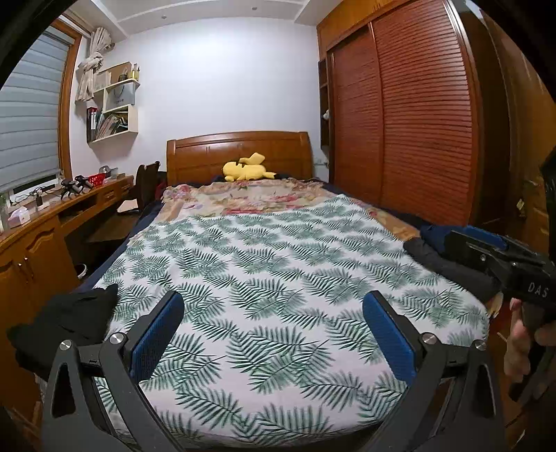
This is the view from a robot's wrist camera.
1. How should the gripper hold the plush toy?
Gently, around its soft body.
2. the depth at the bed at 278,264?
From the lens, the bed at 278,264 is about 0.671 metres away.
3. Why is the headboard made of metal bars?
The headboard isn't metal bars; it is made of solid brown wood.
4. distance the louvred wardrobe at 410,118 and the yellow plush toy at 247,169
The yellow plush toy at 247,169 lies at a distance from the louvred wardrobe at 410,118 of about 1.339 metres.
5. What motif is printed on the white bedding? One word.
Leaves
